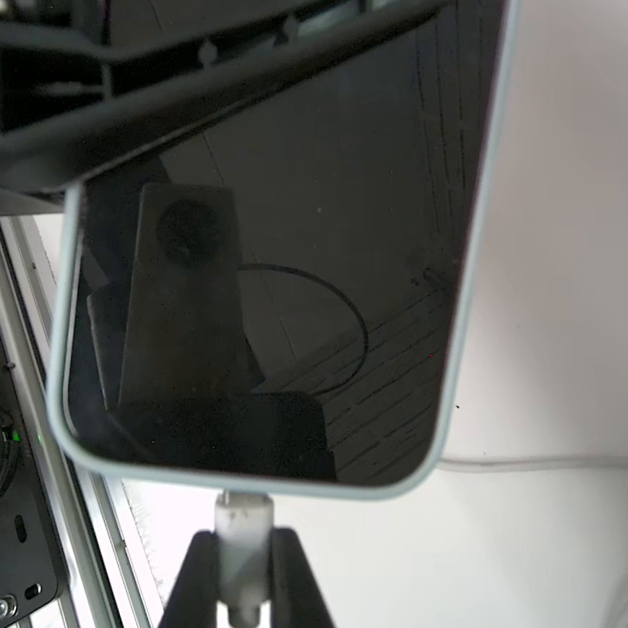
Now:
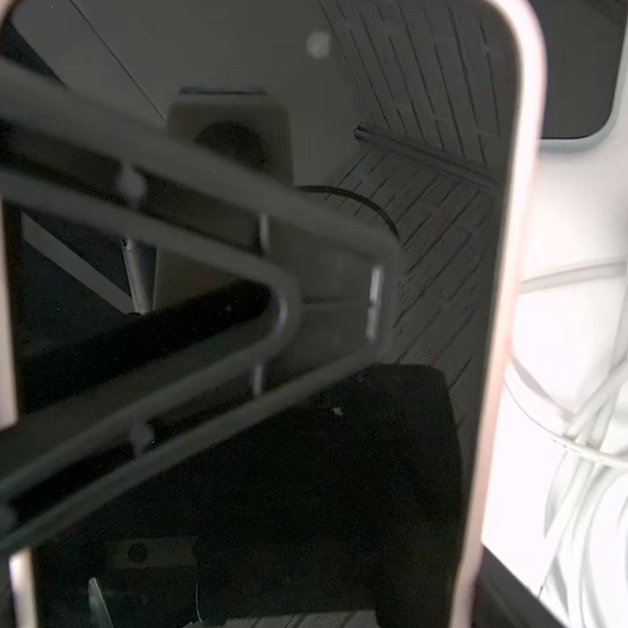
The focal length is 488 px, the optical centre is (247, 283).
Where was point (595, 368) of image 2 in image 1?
out of view
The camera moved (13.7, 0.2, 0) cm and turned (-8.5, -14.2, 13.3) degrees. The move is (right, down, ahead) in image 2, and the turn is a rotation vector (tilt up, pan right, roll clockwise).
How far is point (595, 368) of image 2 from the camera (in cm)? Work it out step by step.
Same point in image 1: out of view, so can't triangulate
Depth ≈ 19.8 cm
